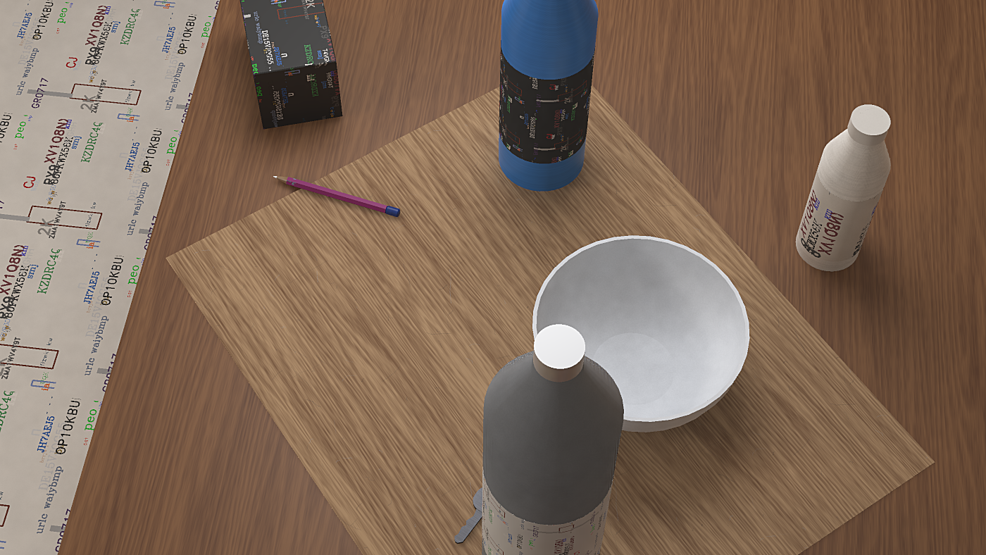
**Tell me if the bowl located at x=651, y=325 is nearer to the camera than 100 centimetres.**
No.

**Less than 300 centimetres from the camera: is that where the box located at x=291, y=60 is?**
Yes.

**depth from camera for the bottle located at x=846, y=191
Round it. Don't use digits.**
One hundred twenty centimetres.

